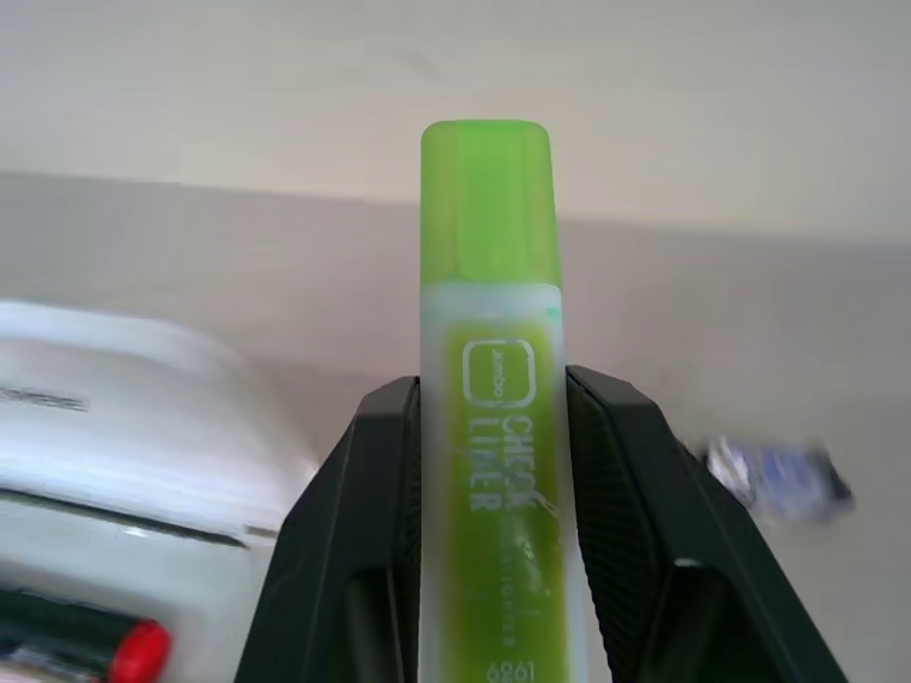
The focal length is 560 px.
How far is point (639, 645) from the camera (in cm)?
6.4
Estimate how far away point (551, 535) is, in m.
0.083
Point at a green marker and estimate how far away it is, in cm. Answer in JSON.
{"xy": [496, 397], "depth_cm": 8.7}
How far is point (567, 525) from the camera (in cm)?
8.3
